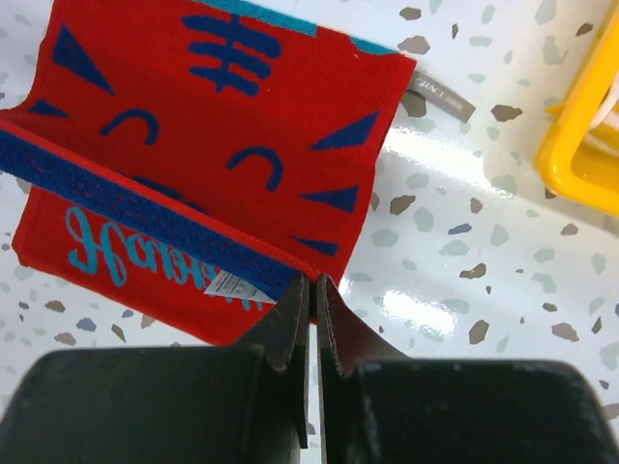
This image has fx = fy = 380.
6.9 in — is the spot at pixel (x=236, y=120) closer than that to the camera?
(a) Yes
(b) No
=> b
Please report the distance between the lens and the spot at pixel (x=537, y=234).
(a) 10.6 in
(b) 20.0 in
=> a
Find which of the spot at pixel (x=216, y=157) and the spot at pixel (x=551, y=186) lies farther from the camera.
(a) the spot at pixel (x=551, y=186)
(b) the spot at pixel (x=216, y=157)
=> b
